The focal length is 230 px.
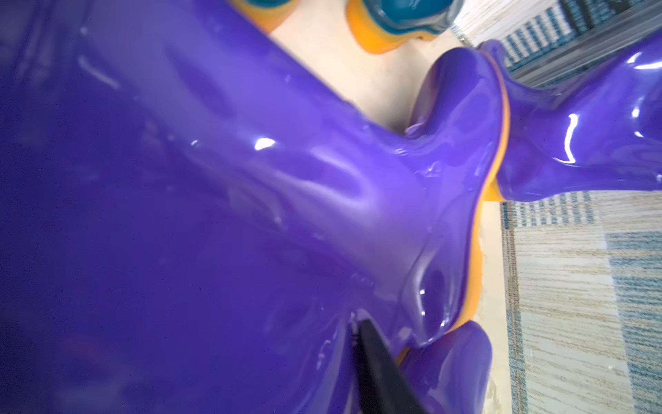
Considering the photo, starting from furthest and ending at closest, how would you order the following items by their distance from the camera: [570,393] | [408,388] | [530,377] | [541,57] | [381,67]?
[541,57] → [530,377] → [570,393] → [381,67] → [408,388]

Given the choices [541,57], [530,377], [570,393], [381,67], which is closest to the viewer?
[381,67]

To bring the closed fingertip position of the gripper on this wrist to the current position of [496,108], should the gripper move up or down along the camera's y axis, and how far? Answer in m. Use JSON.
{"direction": "up", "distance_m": 0.122}

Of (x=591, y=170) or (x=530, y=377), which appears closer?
(x=591, y=170)

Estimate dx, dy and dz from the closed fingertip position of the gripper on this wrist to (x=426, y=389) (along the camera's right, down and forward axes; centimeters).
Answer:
(6.7, 6.7, 6.3)

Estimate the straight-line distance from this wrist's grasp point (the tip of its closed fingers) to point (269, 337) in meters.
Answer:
0.051

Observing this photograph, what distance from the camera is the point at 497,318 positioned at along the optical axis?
331 millimetres

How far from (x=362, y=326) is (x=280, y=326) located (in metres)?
0.061

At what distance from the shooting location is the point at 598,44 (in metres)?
0.385

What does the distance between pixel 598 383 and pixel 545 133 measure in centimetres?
32.9

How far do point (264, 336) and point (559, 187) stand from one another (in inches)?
14.41

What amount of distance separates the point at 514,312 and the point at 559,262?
107 mm

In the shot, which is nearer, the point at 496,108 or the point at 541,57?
the point at 496,108

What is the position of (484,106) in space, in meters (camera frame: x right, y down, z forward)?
(0.123, -0.071, 0.180)

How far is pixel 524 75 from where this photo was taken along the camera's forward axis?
1.498ft

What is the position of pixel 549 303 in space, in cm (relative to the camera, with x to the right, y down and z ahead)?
(36.0, 14.9, 37.6)

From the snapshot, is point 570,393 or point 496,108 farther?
point 570,393

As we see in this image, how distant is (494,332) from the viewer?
32.1 centimetres

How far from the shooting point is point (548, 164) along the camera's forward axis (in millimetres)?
278

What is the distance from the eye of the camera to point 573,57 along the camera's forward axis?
16.06 inches

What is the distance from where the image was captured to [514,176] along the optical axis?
0.989 ft

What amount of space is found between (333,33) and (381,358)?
24.7 centimetres

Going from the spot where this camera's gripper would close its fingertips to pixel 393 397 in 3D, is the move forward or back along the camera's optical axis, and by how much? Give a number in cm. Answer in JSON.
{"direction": "back", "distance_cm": 3.5}

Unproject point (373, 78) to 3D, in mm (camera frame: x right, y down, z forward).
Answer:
(50, -125, 247)

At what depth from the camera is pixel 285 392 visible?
0.130 metres

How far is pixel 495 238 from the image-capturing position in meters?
0.360

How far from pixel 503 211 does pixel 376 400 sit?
52.0 centimetres
